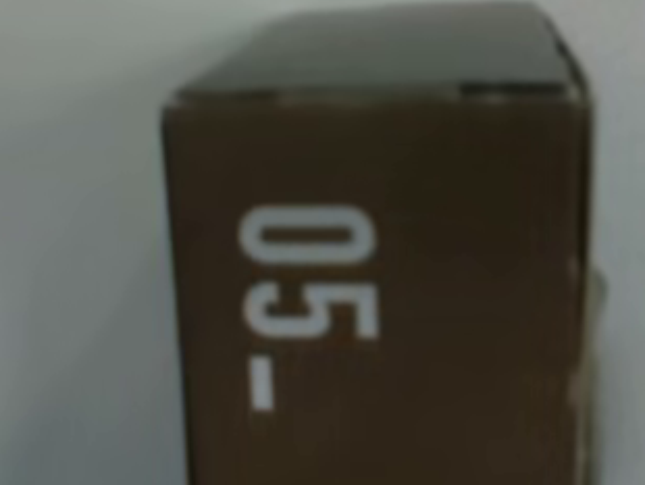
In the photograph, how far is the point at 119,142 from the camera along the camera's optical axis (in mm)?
151

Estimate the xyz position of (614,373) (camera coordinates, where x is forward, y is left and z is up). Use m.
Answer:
(0.149, -0.034, -0.015)

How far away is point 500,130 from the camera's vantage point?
0.089m

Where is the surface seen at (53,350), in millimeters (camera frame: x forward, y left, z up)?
(157, 33, -13)

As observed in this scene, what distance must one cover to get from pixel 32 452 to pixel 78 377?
1.2 centimetres

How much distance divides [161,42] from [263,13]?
1.2 cm

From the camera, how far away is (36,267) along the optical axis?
0.155 meters

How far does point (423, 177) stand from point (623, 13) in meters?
0.059

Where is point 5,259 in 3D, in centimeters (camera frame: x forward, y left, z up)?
(15.5, 3.8, -0.2)

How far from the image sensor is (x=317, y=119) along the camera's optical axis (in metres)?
0.090

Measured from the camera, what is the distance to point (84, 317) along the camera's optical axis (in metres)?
0.156

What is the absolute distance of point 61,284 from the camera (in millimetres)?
155

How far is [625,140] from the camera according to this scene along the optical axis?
0.468ft

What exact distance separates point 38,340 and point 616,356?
7.0cm

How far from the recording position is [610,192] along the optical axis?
0.145 meters

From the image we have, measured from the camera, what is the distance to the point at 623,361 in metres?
0.148
